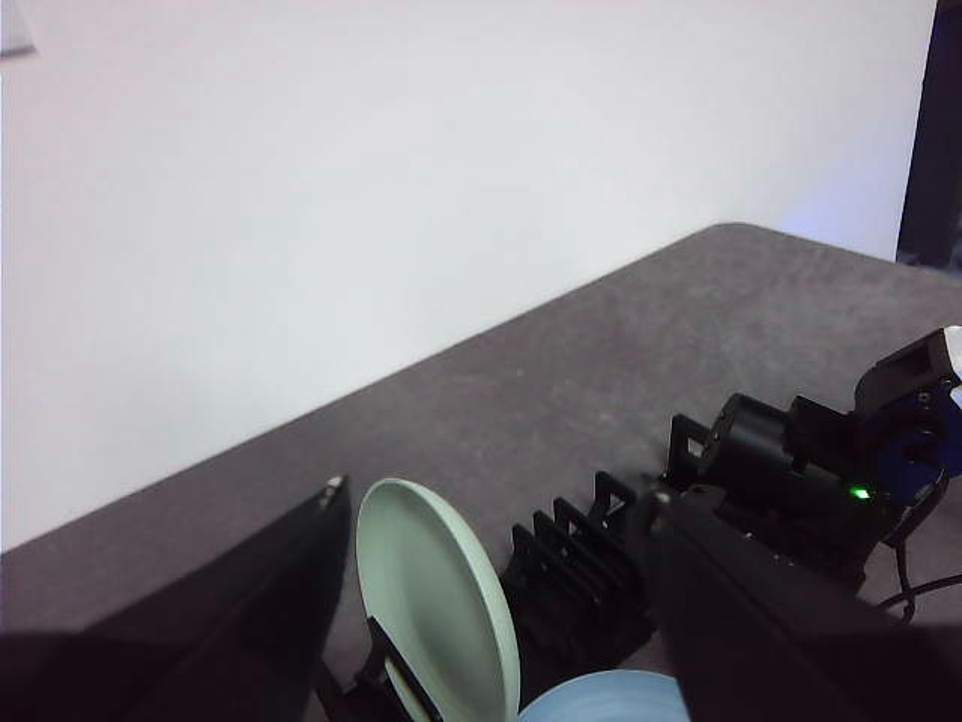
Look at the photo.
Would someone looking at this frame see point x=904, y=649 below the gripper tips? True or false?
true
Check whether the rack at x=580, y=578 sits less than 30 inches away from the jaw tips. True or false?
true
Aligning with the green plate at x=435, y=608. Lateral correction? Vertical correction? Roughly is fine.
left 2 inches and down 11 inches
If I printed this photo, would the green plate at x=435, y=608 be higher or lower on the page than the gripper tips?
lower
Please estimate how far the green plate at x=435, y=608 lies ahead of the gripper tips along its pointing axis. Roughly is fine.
about 12 inches
